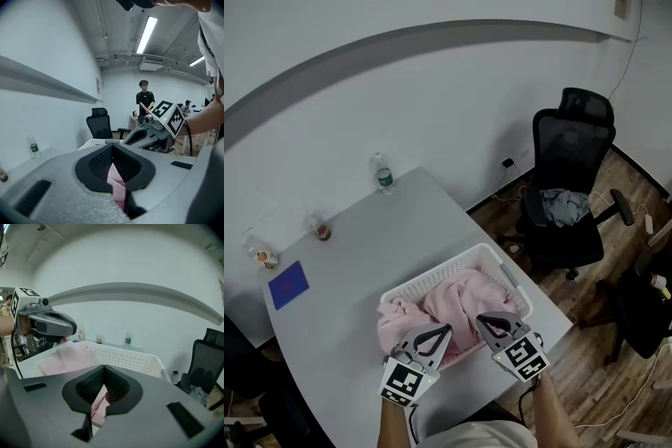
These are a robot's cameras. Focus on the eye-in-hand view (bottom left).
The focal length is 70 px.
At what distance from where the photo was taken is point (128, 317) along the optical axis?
0.770 meters

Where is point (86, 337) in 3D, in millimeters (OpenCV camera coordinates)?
(-390, 18, 961)

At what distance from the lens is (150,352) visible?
81.4cm

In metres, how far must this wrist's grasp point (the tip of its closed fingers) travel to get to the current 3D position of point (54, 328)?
0.114

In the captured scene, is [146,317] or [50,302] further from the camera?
[50,302]

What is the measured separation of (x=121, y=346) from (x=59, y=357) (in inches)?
28.69

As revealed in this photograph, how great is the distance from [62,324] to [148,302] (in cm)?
85.9

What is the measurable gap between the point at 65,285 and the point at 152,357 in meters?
1.223

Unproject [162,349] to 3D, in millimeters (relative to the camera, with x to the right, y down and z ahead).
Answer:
(667, 183, 771)

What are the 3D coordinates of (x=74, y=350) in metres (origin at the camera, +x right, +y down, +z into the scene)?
(-0.162, 0.063, 0.259)

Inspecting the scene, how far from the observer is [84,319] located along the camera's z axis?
2.944 ft

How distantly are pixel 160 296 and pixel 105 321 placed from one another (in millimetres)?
749

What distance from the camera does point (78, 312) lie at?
0.891 m

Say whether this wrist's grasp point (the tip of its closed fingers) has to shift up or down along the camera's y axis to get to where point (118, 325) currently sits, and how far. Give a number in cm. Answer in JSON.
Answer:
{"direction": "up", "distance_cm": 17.9}

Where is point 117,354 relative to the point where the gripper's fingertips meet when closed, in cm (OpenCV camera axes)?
(4.2, 2.8, 17.7)

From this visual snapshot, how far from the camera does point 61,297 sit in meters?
0.885

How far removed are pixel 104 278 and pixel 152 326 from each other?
777 millimetres

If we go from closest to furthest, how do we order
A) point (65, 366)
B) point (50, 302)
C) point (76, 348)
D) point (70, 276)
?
point (65, 366), point (76, 348), point (70, 276), point (50, 302)

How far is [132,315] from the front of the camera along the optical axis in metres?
0.756

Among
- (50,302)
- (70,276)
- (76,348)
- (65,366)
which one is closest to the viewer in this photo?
(65,366)

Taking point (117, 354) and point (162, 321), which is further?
point (162, 321)

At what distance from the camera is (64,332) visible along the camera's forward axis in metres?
0.113

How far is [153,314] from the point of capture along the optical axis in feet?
2.294

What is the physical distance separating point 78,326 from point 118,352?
32.71 inches

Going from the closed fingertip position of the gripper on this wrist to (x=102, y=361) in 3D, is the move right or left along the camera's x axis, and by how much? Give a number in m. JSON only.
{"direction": "left", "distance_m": 0.028}

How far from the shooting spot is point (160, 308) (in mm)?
664
